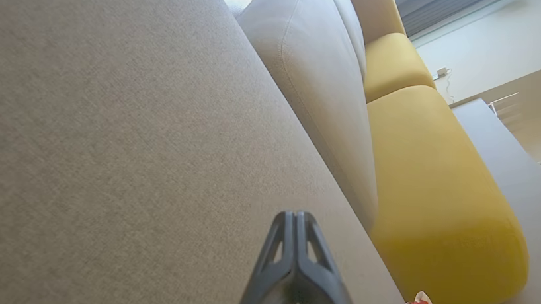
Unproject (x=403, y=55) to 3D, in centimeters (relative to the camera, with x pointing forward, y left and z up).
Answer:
(208.7, -85.1, 61.2)

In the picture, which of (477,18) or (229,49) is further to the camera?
(477,18)

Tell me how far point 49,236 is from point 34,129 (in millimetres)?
49

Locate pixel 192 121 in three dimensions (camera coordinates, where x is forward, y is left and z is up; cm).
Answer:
(24.2, 5.5, 2.1)

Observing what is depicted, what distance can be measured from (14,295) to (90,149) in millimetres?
73

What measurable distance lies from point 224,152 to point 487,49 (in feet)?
8.806

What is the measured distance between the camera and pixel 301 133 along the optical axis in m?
0.454

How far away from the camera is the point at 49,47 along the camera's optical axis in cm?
17.4

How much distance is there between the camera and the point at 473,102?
1.848 metres

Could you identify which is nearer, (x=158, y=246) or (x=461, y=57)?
(x=158, y=246)

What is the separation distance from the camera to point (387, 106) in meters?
1.608

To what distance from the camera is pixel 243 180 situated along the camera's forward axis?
0.267m

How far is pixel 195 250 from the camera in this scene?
196mm

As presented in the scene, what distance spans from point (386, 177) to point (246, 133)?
3.002 ft

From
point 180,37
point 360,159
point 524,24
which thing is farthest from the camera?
point 524,24

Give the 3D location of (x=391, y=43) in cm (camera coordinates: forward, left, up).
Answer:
(248.3, -91.1, 81.7)

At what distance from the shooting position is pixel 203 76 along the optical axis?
281mm

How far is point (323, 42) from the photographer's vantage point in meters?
0.948

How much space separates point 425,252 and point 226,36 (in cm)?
74.2

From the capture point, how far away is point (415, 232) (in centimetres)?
83.6

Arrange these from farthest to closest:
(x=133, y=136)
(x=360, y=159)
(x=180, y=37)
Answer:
(x=360, y=159)
(x=180, y=37)
(x=133, y=136)

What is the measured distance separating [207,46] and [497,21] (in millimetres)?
3167

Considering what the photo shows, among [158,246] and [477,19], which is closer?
[158,246]
